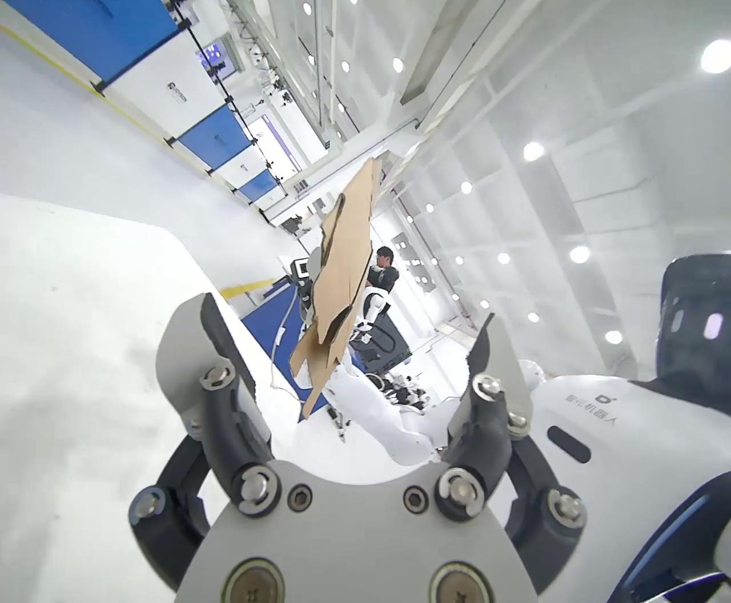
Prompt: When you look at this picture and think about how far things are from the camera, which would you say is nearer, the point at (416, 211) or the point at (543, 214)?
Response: the point at (543, 214)

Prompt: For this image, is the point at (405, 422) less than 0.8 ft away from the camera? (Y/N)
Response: N

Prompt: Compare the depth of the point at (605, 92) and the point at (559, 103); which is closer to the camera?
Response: the point at (605, 92)

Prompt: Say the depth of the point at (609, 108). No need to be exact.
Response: about 9 ft

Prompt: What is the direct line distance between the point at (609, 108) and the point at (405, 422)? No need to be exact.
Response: about 14 ft

